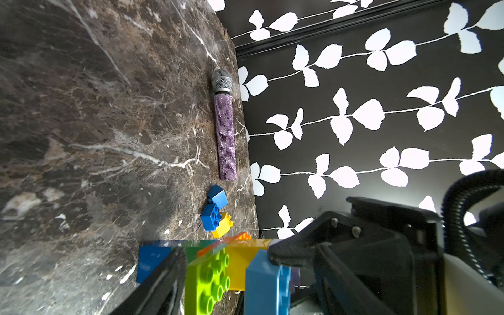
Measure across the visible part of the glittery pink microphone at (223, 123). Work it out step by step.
Physical size ≈ 23.4 cm
Opposite edges: (221, 69), (226, 180)
Apparent size = √((226 − 221)² + (180 − 69)²) = 111 px
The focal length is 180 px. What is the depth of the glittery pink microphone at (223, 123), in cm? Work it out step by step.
Depth = focal length × physical size ÷ apparent size = 180 × 23.4 ÷ 111 = 37.9 cm
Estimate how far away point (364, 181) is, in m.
0.68
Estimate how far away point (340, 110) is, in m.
0.69
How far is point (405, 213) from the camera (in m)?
0.12
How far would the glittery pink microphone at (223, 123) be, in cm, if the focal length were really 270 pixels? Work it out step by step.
Depth = focal length × physical size ÷ apparent size = 270 × 23.4 ÷ 111 = 56.9 cm
